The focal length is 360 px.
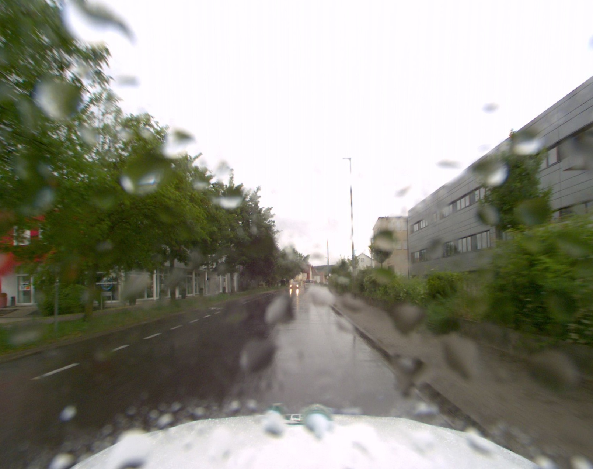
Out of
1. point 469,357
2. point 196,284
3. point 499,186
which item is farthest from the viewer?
point 196,284

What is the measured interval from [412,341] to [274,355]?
3212 mm

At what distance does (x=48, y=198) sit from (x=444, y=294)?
32.7ft

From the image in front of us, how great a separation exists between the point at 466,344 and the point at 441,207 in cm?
3686

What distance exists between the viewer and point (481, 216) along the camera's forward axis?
11.6 meters

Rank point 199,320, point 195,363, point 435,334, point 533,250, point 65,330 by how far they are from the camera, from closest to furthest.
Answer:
point 533,250 < point 195,363 < point 435,334 < point 65,330 < point 199,320

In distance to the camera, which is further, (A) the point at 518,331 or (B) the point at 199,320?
(B) the point at 199,320

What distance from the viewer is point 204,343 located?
8.54m

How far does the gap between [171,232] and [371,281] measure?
10753mm

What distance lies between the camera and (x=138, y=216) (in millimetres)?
12643

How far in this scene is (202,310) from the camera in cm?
1930

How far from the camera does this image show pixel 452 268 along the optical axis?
33.5 feet

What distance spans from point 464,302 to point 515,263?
2.82m

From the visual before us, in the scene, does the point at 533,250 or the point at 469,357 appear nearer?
the point at 533,250

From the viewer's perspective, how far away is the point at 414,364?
18.9 ft

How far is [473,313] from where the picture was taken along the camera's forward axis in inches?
308

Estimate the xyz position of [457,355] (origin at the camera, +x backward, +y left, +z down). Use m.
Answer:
(-6.27, -2.93, 2.18)

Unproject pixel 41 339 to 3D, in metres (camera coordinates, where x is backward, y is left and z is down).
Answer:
(-8.36, 6.16, 2.51)

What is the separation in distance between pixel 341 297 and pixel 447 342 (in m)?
21.8

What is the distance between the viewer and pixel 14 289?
26648mm

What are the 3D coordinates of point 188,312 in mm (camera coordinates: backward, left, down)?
(-18024, 5519, 4016)

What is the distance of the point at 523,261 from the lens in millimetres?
5337

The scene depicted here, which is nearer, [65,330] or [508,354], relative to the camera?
[508,354]
